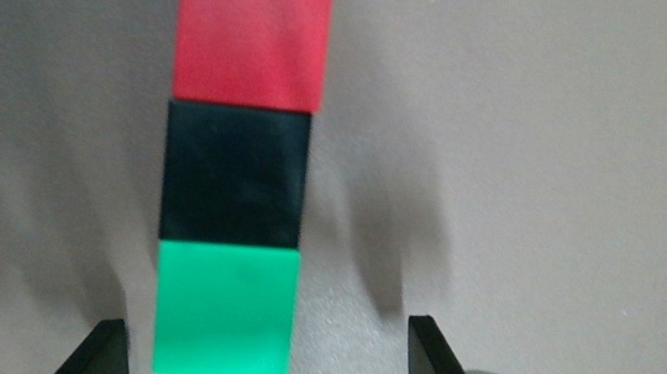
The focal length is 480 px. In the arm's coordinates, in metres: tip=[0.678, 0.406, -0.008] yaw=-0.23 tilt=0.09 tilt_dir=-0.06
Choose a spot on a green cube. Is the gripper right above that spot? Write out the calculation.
Green cube: pixel (226, 312)
Going straight down, the gripper lands at: (268, 325)
Error right in the image ≈ -0.012 m
Error up in the image ≈ 0.023 m
Image right, in the arm's axes = (cos(yaw), sin(yaw)) = (cos(-0.23), sin(-0.23)) = (0.974, -0.228)
Image up, in the arm's axes = (-sin(yaw), cos(yaw)) = (0.228, 0.974)
Move = error right × image right + error up × image up = -0.012 × (0.974, -0.228) + 0.023 × (0.228, 0.974) = (-0.006, 0.025) m
New position = tip + move = (0.678, 0.406) + (-0.006, 0.025) = (0.672, 0.431) m
Distance to move = √((-0.006)² + 0.025²) = 0.026 m
Lined up (within 0.02 m)? 0.026 ≥ 0.02, so no
